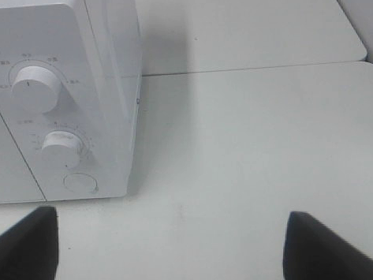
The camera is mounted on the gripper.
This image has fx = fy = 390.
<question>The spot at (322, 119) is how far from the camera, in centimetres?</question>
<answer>I'd estimate 52.4 cm.</answer>
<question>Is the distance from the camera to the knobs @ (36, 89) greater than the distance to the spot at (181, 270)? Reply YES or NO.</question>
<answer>NO</answer>
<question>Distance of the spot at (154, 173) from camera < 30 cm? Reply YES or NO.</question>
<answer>NO</answer>
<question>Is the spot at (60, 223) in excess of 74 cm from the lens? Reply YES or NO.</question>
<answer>NO</answer>
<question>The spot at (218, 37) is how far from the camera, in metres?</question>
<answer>That's 0.664 m.</answer>
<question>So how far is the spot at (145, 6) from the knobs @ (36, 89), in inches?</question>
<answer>Around 19.4 in, point to point.</answer>
